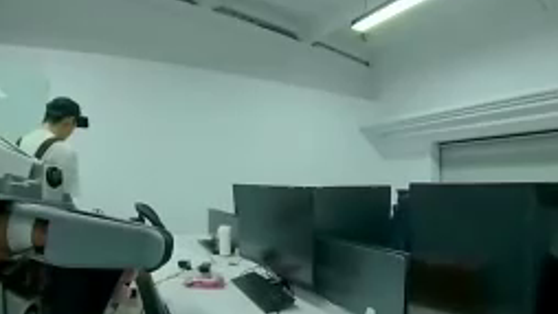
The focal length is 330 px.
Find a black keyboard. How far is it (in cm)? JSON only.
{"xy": [271, 297], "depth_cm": 125.7}
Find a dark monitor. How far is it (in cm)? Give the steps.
Location: (275, 214)
Opposite edges: (273, 187), (273, 271)
Size in pixels = 271 - 187 = 84 px
Physical size ≈ 35.7 cm
Distance from the camera = focal length × physical size / size in pixels = 330 × 35.7 / 84 = 140.3 cm
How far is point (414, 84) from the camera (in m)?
4.297
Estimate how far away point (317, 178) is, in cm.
427.4
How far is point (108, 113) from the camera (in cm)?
314.4
